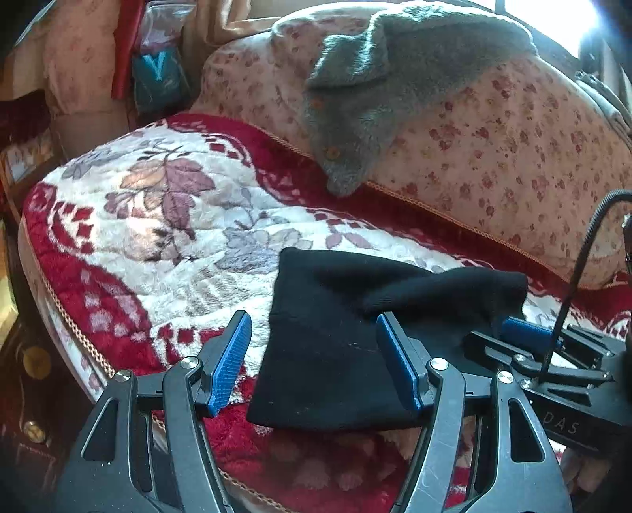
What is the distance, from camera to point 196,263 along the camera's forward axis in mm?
293

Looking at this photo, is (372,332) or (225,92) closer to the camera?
(372,332)

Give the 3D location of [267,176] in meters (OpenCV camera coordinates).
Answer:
(-0.088, -0.159, 0.448)

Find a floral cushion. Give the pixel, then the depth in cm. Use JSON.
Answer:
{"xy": [493, 150], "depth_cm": 36.5}

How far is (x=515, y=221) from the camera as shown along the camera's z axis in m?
0.373

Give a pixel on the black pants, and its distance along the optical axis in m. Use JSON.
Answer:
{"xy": [336, 336], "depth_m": 0.161}

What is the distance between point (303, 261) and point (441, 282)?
0.116 metres

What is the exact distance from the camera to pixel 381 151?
1.378ft

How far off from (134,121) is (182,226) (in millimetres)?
861

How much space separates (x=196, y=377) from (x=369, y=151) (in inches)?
17.51

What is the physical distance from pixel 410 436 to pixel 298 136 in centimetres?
53.1

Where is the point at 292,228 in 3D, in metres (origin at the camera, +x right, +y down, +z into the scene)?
(-0.031, -0.047, 0.376)

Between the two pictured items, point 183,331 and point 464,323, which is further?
point 183,331

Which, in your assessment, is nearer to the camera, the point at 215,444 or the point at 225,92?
the point at 215,444

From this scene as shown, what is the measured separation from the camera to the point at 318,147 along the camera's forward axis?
453mm

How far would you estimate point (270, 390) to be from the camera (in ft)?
0.420

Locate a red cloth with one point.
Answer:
(125, 49)

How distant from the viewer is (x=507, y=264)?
0.367 meters

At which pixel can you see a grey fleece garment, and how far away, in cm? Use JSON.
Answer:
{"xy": [379, 79], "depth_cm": 37.8}

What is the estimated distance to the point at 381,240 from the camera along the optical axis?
1.204 ft

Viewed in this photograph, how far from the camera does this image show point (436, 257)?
1.140 feet
